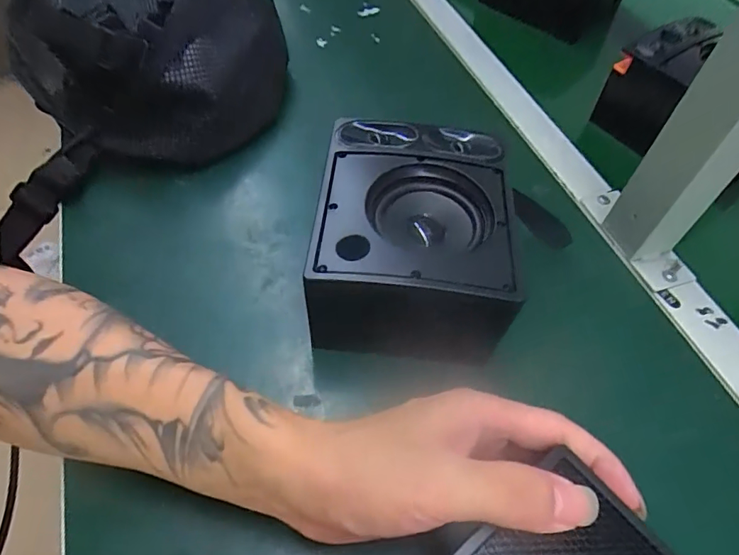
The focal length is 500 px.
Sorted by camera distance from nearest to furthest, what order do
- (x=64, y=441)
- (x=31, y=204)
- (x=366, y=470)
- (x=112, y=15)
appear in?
1. (x=366, y=470)
2. (x=64, y=441)
3. (x=31, y=204)
4. (x=112, y=15)

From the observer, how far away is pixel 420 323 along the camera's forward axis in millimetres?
291

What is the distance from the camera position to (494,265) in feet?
0.911

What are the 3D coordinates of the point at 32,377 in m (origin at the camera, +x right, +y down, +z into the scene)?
(-0.163, 0.048, 0.241)

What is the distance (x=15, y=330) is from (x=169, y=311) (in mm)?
135

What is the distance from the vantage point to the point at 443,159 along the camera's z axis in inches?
12.69

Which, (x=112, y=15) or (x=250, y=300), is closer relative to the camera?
(x=250, y=300)

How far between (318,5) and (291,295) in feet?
1.723

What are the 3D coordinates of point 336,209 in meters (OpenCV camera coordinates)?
(-0.020, -0.040, 0.295)

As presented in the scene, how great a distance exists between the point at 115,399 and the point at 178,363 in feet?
0.106

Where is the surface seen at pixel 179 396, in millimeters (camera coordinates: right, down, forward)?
(-90, 56, 236)

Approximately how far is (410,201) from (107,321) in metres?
0.189

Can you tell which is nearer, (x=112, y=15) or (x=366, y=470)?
(x=366, y=470)

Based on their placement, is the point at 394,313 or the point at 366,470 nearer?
the point at 366,470

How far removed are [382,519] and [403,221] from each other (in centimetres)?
18.1

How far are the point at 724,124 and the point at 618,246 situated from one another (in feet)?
0.384

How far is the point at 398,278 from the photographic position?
0.863ft

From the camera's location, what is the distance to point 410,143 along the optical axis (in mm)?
327

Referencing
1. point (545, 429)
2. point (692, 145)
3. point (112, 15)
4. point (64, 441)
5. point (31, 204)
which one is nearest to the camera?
point (545, 429)

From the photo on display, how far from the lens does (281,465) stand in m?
0.214

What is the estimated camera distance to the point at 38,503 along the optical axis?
2.850 ft

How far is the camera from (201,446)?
9.03 inches

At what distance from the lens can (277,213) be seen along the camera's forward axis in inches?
15.34
